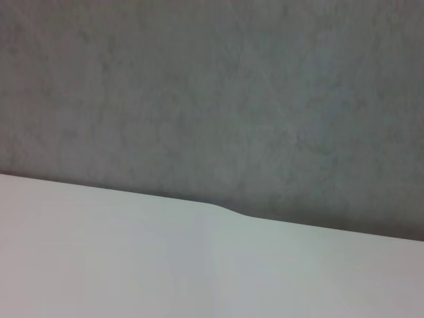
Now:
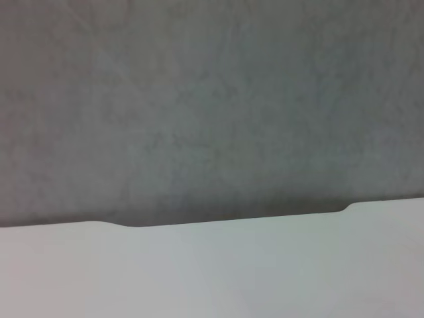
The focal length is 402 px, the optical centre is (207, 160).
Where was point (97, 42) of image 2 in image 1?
[248, 40]
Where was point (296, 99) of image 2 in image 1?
[423, 122]
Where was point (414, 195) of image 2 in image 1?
out of view
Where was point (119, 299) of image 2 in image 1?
[240, 266]
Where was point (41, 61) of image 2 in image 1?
[199, 51]
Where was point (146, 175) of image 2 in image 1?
[264, 170]
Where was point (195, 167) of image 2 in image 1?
[310, 171]
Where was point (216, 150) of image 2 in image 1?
[335, 159]
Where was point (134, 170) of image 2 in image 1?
[254, 163]
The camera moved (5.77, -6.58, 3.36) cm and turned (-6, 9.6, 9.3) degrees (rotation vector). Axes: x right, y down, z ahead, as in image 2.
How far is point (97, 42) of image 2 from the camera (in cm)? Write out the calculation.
Match in image 1: (248, 40)
Lens distortion: small
Corrected for the turn = (248, 40) rotated by (6, -9.6, -9.3) degrees = (157, -7)
Disparity in x = 157 − 97 = 60 px
Pixels from centre = 157 − 207 = -50 px
Depth = (focal length × move right − pixels from centre × move ahead) ÷ disparity = (402 × 5.77 − (-50) × 3.36) ÷ 60 = (2319.54 − (-168)) ÷ 60 = 2487.54 ÷ 60 = 41.5 cm
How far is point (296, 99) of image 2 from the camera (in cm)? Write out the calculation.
Match in image 1: (423, 122)
Lens distortion: small
Corrected for the turn = (423, 122) rotated by (6, -9.6, -9.3) degrees = (334, 56)
Disparity in y = 56 − 99 = -43 px
Pixels from centre = 56 − 160 = -104 px
Depth = (focal length × move down − pixels from centre × move ahead) ÷ disparity = (402 × (-6.58) − (-104) × 3.36) ÷ (-43) = (-2645.16 − (-349.44)) ÷ (-43) = -2295.72 ÷ (-43) = 53.4 cm
